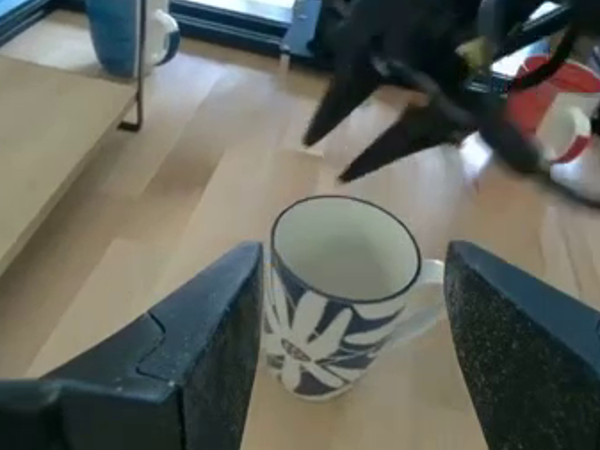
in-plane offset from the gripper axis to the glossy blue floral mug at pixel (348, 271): Right: 1.7 cm, then down: 11.4 cm.
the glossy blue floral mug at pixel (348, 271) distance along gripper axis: 18.9 cm.
